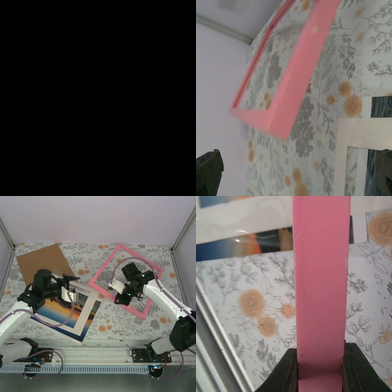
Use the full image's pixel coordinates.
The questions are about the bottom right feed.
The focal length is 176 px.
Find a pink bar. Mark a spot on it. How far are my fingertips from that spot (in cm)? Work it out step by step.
Where the fingertips would meet: pixel (316, 357), depth ≈ 9.5 cm
Pink bar: pixel (321, 277), depth ≈ 7.5 cm
Ahead = object depth − fingertip depth = 7.5 − 9.5 = -2.0 cm
Right of the fingertips ≈ 0.1 cm
Down from the fingertips ≈ -4.1 cm
Total distance = √(ahead² + right² + down²) = √((-2.0)² + 0.1² + (-4.1)²) = 4.6 cm
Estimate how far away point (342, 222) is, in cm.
6.9
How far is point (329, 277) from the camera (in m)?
0.074
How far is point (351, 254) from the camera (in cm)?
22.4
